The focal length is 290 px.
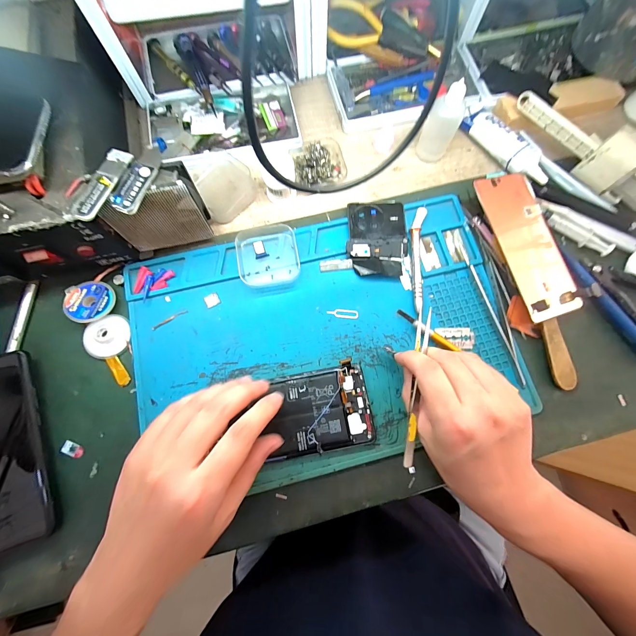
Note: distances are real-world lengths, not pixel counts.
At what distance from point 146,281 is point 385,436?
28.7 centimetres

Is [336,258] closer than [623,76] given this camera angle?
Yes

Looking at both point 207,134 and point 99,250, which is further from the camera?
point 207,134

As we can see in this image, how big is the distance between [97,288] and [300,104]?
0.324m

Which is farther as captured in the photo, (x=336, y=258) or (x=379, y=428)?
(x=336, y=258)

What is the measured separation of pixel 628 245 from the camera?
0.318m

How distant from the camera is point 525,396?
0.283 meters

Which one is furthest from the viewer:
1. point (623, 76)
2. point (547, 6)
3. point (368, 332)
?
point (547, 6)

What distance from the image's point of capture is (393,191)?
0.342 m

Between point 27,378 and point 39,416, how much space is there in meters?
0.038

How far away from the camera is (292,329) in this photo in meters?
0.299

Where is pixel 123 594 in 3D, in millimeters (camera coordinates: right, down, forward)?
(-116, 165, 173)

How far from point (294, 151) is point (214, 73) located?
139 millimetres

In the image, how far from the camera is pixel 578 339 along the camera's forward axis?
0.987 feet

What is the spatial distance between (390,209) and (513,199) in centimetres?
13.1

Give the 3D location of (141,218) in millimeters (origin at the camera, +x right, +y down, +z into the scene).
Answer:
(-157, -88, 257)

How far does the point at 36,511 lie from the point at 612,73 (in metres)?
0.778

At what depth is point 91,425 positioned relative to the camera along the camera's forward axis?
27.8 cm

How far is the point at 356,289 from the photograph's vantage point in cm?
30.8

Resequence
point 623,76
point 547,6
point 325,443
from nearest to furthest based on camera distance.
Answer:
1. point 325,443
2. point 623,76
3. point 547,6

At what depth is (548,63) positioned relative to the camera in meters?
0.384

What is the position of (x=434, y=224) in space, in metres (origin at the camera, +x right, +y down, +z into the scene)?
(0.131, -0.105, 0.325)

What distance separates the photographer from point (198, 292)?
1.002 ft
